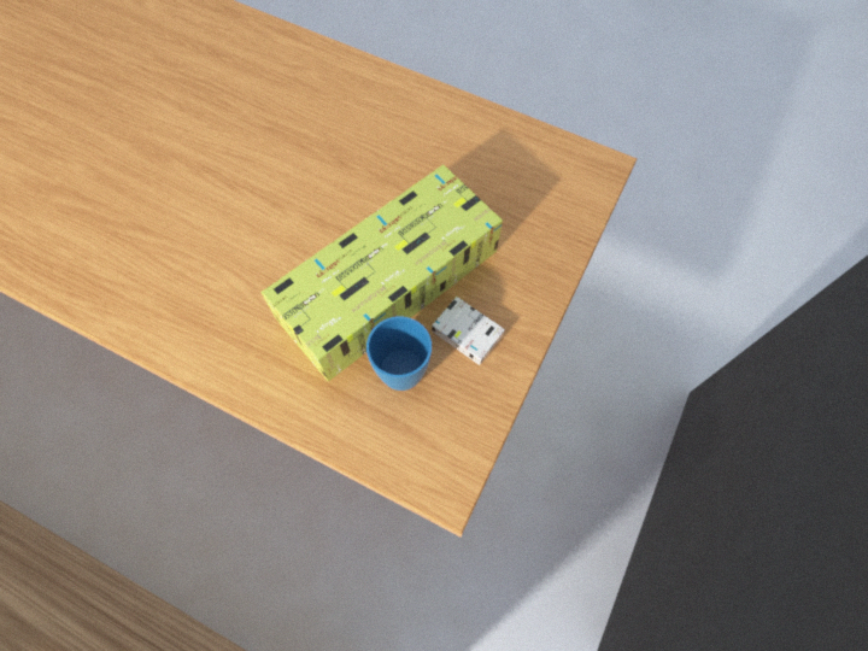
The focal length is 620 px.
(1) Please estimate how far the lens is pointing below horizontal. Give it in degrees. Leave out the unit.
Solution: 66
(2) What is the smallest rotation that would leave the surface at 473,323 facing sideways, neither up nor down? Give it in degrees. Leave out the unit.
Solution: 90
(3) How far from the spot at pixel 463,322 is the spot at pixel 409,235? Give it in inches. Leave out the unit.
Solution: 4.5
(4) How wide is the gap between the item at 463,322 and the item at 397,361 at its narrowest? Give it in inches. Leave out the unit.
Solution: 1.2
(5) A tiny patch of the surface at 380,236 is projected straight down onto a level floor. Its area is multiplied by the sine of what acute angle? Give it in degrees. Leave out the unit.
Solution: 90
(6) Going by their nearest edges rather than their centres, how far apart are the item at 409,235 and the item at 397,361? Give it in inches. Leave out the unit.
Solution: 0.4
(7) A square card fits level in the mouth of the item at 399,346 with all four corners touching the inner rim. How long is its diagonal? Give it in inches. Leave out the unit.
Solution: 2.4
